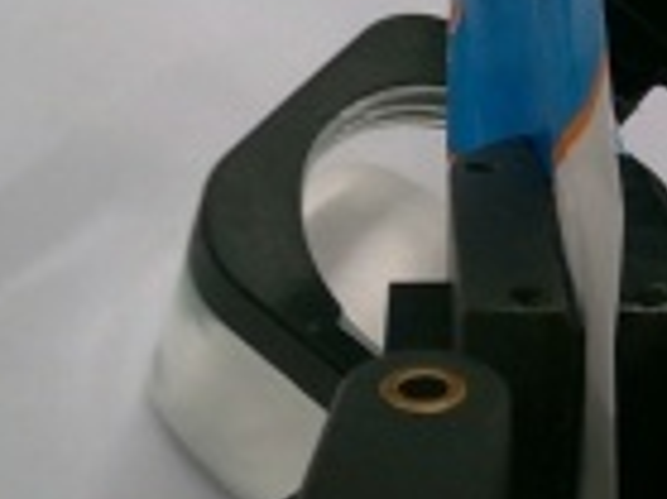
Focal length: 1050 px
### What depth does the camera see the point at x=573, y=333 at?
about 3.2 in

### I'm trying to tell which is farther from the camera, the point at x=141, y=69 or the point at x=223, y=491.
the point at x=141, y=69

### From where the camera stands, is the point at x=194, y=88 or the point at x=405, y=362 closer?
the point at x=405, y=362

### I'd like the distance from the camera to the point at x=45, y=280.
about 9.4 in

